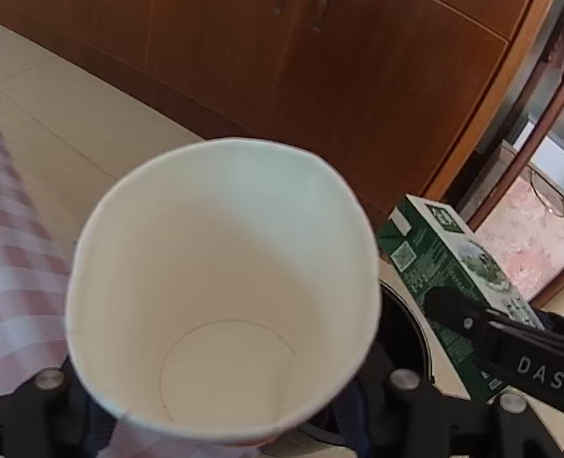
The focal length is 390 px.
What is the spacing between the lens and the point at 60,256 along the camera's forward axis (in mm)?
198

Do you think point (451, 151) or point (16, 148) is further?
point (16, 148)

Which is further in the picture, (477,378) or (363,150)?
(363,150)

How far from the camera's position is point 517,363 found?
123 mm

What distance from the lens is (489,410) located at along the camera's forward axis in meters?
0.076

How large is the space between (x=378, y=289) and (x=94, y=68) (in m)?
1.243

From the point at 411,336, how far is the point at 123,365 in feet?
1.553

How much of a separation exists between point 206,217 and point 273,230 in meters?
0.019

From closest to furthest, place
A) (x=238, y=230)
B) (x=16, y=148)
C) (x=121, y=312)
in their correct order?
1. (x=121, y=312)
2. (x=238, y=230)
3. (x=16, y=148)

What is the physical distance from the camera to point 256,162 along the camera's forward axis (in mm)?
103

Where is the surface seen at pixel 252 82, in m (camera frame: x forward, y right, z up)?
(0.826, -0.061, 0.328)

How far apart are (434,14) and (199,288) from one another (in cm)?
66.5

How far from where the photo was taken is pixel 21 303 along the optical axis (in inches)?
5.53

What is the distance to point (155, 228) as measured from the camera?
0.099 meters

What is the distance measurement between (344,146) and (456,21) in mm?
358

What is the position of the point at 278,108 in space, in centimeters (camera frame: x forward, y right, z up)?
(83.5, -0.4, 26.7)

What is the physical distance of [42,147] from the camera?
31.50 inches

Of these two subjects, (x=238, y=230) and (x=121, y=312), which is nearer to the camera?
(x=121, y=312)

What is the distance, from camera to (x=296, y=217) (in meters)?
0.106

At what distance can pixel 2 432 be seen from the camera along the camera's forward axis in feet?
0.189

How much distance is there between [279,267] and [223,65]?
823 millimetres

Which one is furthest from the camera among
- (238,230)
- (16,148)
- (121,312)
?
(16,148)

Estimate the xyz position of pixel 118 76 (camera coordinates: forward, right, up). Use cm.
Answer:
(101.1, -47.5, 45.2)
